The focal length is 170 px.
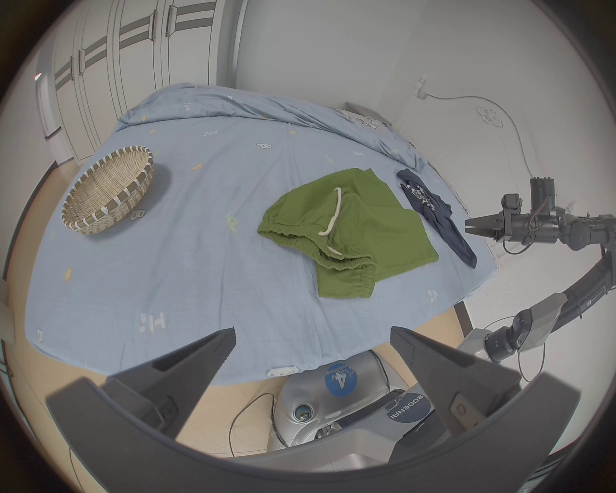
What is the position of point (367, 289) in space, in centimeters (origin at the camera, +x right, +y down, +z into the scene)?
(11.0, 7.8, 29.7)

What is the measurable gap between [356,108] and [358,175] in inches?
55.75

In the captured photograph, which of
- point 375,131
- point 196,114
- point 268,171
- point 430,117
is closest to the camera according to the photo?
point 268,171

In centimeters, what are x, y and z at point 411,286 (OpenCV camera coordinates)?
(25.1, 9.4, 35.9)

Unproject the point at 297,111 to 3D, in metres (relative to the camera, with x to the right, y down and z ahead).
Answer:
(-0.053, -0.642, 0.651)

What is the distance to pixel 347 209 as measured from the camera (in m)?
0.378

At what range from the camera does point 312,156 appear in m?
0.541

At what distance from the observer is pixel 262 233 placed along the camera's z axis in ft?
1.059

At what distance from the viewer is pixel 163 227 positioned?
27.3cm

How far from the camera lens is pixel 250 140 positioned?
50.8 cm

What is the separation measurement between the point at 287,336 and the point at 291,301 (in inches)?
2.26

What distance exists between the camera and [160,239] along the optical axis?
0.851 feet

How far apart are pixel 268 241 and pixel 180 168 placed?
349mm

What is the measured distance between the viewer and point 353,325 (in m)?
0.279

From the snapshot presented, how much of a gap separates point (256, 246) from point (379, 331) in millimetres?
288

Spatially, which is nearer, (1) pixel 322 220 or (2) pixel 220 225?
(1) pixel 322 220

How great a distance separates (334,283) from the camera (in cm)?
28.7

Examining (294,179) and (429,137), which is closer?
(294,179)

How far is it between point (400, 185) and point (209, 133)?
2.542 feet

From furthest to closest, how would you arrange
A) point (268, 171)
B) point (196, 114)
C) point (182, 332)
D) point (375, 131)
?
point (375, 131) → point (196, 114) → point (268, 171) → point (182, 332)

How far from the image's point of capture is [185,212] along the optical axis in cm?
30.4

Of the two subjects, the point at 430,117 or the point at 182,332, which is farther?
the point at 430,117

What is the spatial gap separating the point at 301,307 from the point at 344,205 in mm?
234
